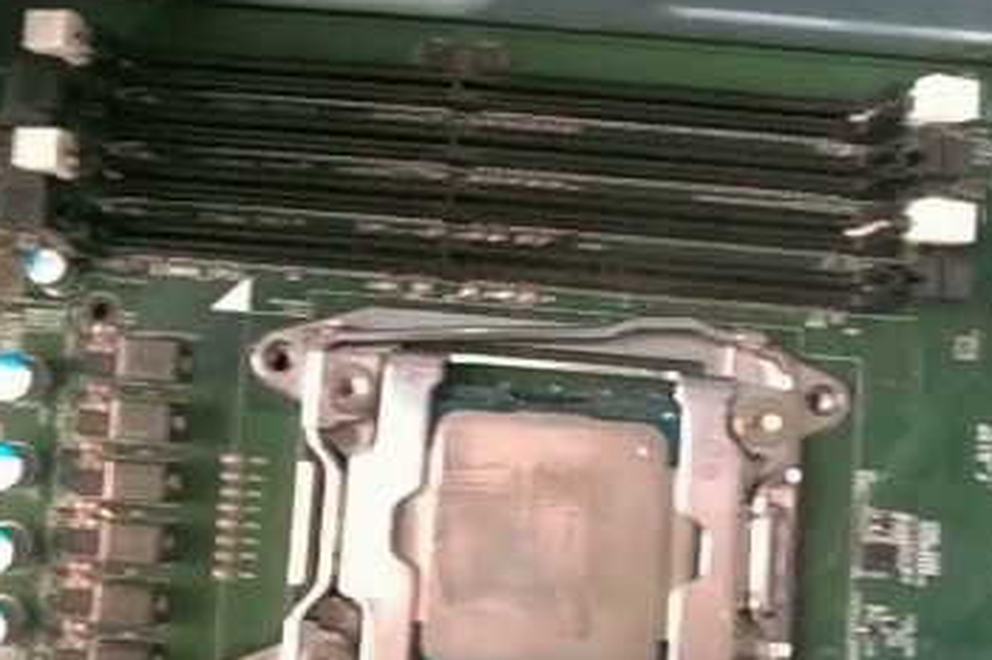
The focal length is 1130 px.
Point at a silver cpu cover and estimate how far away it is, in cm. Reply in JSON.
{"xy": [361, 519], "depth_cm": 18.6}
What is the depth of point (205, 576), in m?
0.192
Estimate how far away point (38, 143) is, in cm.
18.0
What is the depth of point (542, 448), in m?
0.186
